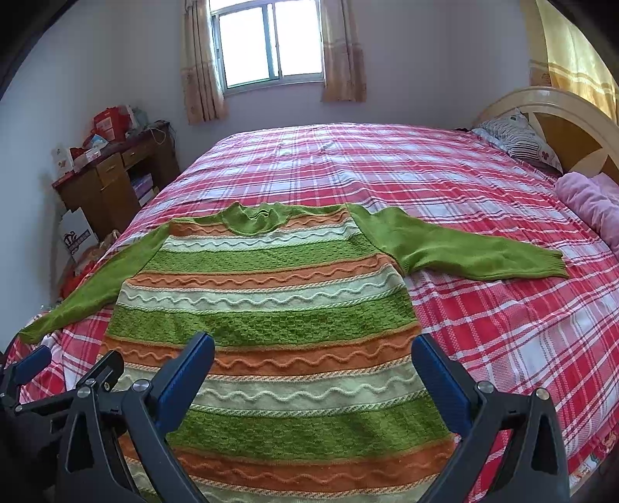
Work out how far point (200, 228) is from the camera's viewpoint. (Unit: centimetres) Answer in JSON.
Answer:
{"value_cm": 41.6}
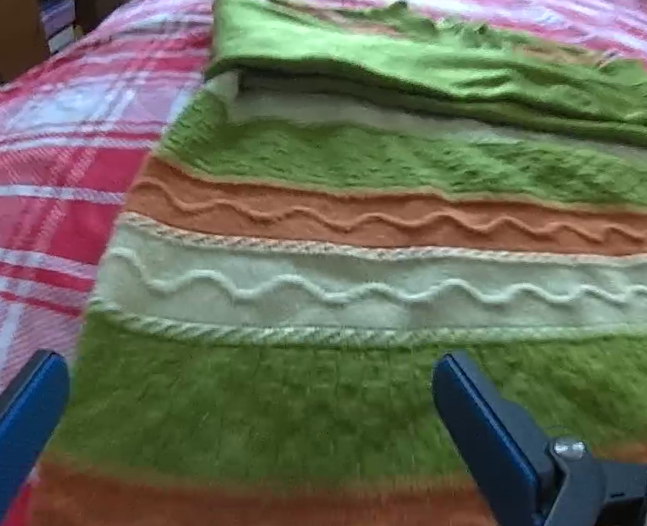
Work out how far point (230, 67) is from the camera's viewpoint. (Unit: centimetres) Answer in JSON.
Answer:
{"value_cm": 22.4}
